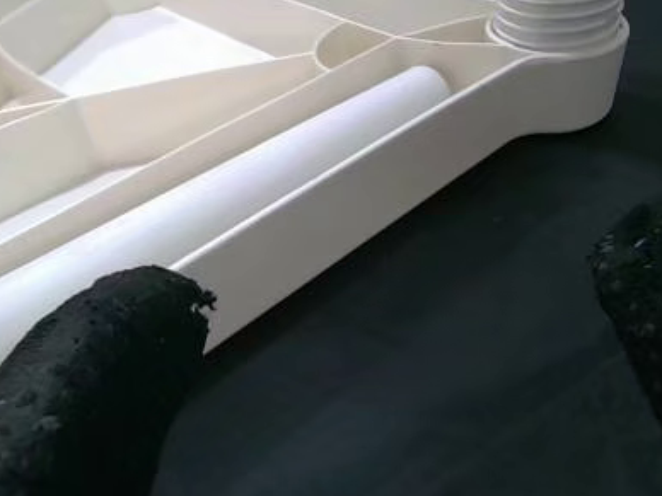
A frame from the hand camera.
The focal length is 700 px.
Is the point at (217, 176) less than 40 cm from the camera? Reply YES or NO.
YES
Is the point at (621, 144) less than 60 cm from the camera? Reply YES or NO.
YES
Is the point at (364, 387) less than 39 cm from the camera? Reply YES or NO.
YES
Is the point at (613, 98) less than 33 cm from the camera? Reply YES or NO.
YES
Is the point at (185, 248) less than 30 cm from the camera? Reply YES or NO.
YES
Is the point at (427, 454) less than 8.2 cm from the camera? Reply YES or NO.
NO
